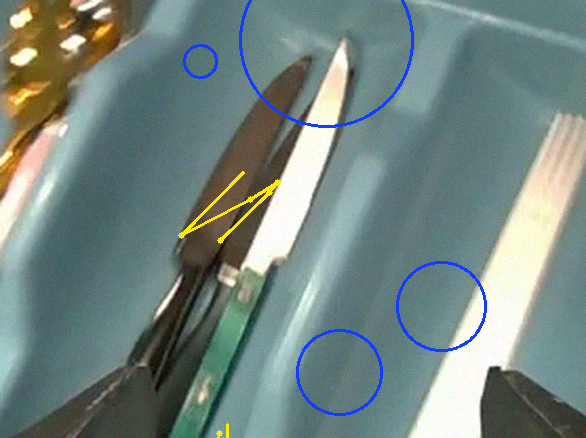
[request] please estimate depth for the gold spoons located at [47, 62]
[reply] Approx. 0.424 m
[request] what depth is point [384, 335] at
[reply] Approx. 0.357 m
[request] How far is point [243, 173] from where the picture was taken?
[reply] Approx. 0.403 m
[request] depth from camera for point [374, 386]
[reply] Approx. 0.356 m
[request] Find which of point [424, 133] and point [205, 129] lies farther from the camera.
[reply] Point [205, 129]
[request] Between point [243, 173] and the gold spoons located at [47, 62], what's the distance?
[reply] Approx. 0.117 m
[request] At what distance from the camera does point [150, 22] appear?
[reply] Approx. 0.388 m
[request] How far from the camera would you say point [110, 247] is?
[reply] Approx. 0.379 m
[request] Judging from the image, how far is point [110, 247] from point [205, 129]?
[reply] Approx. 0.075 m
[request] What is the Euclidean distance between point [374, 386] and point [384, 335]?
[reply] Approx. 0.022 m
